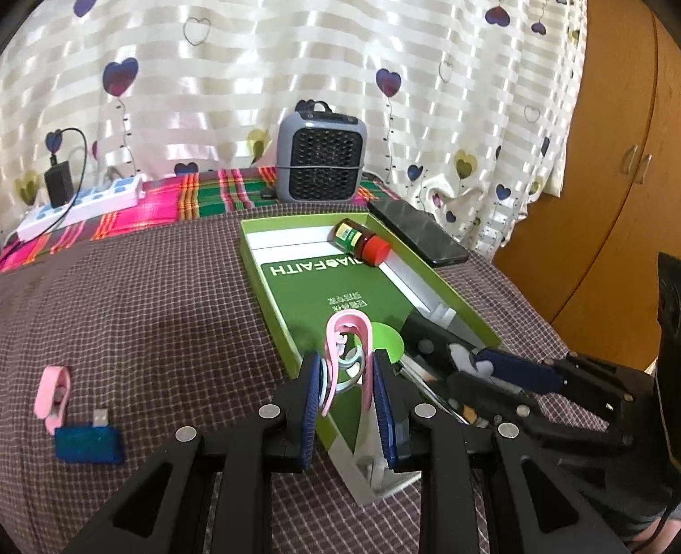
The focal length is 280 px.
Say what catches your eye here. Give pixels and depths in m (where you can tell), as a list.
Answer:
- desk [165,323]: 0.181 m
- blue USB adapter block [87,444]

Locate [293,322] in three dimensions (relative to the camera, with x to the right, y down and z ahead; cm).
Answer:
(-3.5, 3.4, 20.3)

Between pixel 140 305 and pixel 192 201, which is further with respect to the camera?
pixel 192 201

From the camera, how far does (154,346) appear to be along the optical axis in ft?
0.53

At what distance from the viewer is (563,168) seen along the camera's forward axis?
23.74 inches

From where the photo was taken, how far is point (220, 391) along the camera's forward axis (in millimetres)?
151

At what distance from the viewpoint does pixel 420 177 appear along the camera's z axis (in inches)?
24.62

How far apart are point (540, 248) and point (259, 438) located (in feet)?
3.18

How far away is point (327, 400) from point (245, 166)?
1.544 ft

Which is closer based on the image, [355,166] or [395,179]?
[355,166]

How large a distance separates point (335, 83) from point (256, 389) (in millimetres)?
488

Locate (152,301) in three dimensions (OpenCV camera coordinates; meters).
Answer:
(-0.159, 0.019, 0.194)

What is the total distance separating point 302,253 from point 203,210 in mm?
159

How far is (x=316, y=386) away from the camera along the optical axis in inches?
3.57

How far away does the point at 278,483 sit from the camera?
0.12 meters

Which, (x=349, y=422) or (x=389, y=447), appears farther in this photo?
(x=349, y=422)

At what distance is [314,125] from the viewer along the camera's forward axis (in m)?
0.29

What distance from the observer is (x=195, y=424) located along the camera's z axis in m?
0.13
